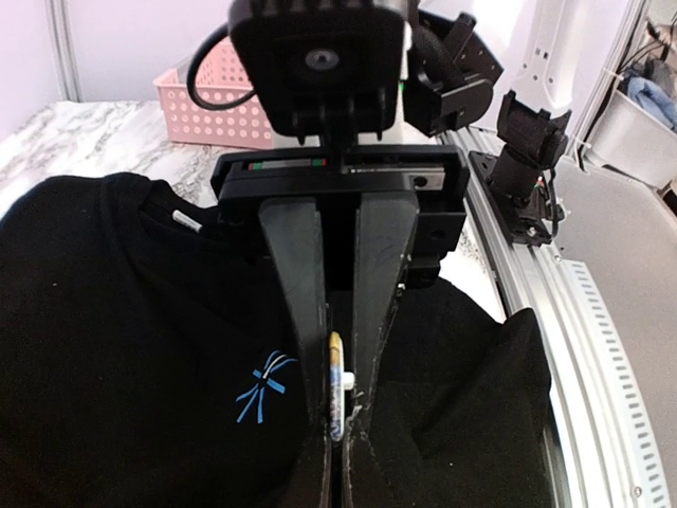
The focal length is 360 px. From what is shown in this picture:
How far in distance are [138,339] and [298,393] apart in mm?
119

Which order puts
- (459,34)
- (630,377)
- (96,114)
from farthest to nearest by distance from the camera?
(96,114) → (630,377) → (459,34)

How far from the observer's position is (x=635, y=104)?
0.494m

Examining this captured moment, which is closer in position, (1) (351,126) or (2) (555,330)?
(1) (351,126)

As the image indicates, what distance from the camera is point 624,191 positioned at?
0.568 metres

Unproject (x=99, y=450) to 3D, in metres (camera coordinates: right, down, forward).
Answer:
(-0.145, 0.124, 0.165)

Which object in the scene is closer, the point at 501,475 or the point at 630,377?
the point at 501,475

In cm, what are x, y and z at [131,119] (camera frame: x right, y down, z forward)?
(-30.7, -19.5, 46.0)

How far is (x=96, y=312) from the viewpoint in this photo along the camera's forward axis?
0.755 ft

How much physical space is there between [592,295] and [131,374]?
0.458m

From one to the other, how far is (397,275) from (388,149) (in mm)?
50

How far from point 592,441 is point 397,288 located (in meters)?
0.274

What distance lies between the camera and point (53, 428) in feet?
0.541

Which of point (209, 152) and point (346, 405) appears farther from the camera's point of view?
point (209, 152)

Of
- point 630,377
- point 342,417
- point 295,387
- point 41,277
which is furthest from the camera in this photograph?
point 630,377

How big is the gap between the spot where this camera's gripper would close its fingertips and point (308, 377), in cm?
1.9

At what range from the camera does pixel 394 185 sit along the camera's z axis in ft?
0.393

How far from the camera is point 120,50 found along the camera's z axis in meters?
0.509

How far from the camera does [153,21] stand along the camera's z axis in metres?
0.480

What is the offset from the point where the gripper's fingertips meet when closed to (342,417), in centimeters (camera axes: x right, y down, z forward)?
(0.1, -1.2, -1.2)

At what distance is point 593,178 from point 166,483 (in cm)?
77.6

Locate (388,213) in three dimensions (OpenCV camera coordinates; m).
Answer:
(0.017, -0.011, 0.115)

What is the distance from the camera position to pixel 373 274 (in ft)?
0.359

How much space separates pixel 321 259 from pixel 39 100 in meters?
0.700

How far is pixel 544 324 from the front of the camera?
12.18 inches

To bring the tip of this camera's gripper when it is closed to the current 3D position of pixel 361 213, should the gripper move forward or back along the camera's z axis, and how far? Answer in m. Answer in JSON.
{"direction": "forward", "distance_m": 0.023}

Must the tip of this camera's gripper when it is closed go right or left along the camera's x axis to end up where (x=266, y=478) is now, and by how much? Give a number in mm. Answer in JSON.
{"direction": "left", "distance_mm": 40}
